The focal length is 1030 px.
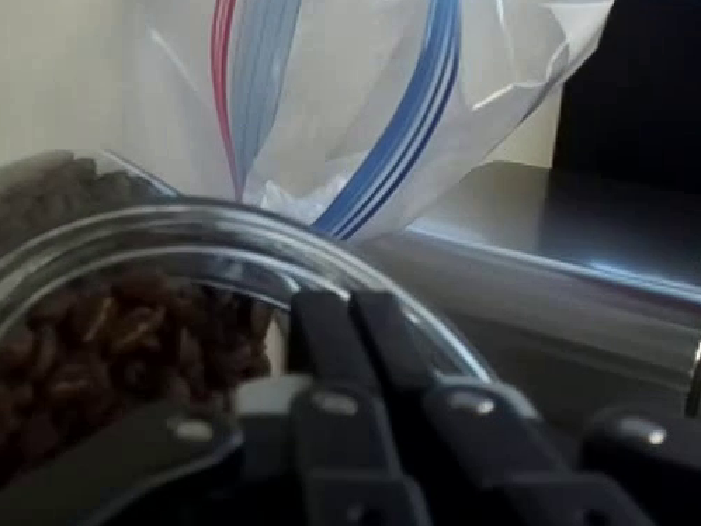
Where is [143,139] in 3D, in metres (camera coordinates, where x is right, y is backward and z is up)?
(-0.072, -0.353, 0.043)

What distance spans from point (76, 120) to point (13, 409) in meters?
0.175

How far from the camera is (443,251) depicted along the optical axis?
49.1 cm

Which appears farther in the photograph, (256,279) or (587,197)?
(587,197)

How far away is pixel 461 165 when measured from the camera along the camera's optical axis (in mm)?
352

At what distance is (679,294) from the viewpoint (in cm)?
45.1

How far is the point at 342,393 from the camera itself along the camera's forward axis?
0.133 meters

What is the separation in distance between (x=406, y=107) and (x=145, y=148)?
3.71 inches

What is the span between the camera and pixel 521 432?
12.7 cm

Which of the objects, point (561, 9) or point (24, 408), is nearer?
point (24, 408)

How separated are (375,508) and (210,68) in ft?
0.780

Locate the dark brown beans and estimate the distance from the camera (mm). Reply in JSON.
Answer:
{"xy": [101, 350], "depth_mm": 176}

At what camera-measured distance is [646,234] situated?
526mm

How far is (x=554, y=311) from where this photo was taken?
1.501 ft

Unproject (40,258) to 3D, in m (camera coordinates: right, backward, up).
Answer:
(-0.054, -0.173, 0.001)

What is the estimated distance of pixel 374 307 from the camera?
0.530 feet

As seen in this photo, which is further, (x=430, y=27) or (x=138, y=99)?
(x=138, y=99)

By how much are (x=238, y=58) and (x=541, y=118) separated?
442 mm
